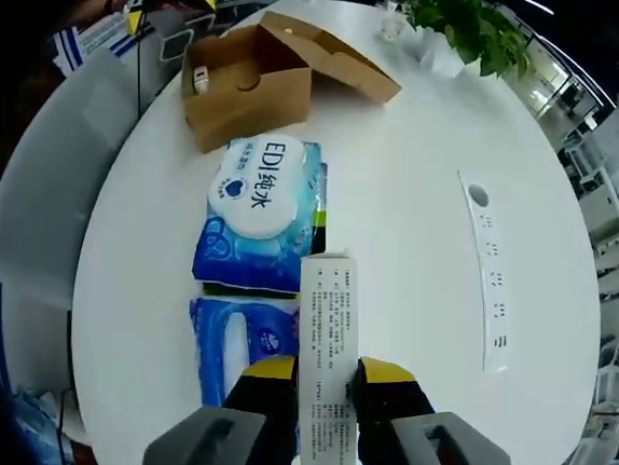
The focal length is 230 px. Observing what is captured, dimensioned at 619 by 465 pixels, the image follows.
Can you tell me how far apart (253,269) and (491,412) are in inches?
13.30

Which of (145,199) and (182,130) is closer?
(145,199)

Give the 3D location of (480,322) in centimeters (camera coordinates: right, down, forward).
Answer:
(20.3, 10.3, 20.0)

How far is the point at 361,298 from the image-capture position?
21.0cm

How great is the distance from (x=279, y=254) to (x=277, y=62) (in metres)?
0.346

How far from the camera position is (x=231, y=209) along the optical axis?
0.163 meters

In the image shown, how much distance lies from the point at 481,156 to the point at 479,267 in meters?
0.224

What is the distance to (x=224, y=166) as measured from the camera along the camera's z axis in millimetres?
182

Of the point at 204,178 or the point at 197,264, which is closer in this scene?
the point at 197,264

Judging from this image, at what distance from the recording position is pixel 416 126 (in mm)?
318

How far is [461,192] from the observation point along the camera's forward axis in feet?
0.889

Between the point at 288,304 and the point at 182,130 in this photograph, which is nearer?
the point at 288,304

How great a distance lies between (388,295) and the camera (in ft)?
0.694

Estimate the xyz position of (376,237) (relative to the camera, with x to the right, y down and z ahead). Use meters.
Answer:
(0.072, 0.005, 0.236)

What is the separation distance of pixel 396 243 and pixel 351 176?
9.6cm

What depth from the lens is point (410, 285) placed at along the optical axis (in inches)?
8.52

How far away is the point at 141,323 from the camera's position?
0.186m

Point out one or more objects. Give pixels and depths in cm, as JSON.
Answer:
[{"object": "open box", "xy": [247, 82], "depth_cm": 34.1}, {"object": "tabletop", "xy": [425, 233], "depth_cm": 24.1}]
